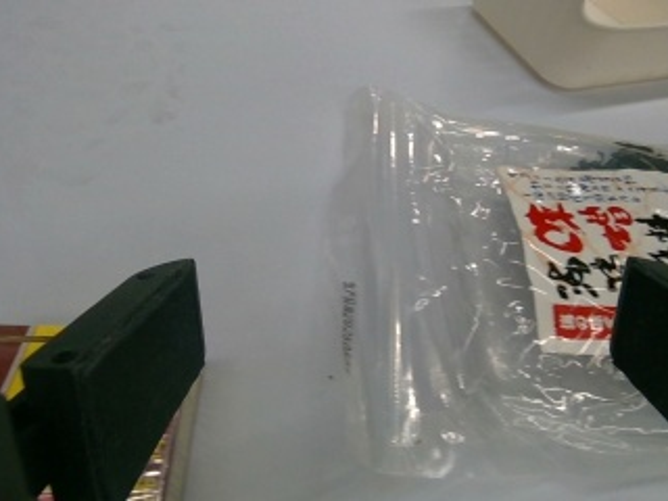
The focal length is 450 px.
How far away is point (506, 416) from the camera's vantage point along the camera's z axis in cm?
16.4

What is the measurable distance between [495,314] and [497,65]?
0.684ft

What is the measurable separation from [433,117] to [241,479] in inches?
8.52

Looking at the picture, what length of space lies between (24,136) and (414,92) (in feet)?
0.699

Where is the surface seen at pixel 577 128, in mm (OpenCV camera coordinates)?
(156, -78, 281)

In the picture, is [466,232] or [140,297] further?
[466,232]

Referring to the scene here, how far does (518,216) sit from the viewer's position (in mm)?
195

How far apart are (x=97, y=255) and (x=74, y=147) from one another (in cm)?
6.9

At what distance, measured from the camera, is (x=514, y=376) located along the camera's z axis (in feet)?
0.568

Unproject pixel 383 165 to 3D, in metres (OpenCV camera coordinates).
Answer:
(0.026, -0.045, 0.239)

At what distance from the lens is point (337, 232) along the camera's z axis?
209 millimetres

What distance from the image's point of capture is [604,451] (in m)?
0.159

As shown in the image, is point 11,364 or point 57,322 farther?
point 57,322

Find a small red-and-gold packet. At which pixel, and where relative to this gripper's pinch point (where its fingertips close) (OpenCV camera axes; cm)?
(13, 345), offset (-11.5, 2.2, 3.3)

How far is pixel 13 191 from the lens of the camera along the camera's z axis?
0.203 m

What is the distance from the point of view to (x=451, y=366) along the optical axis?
17.4 centimetres

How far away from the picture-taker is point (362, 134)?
254mm

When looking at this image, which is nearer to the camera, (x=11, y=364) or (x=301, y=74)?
(x=11, y=364)

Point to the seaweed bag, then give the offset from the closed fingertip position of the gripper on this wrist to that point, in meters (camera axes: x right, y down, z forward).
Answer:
(458, 303), offset (0.038, 0.015, 0.079)
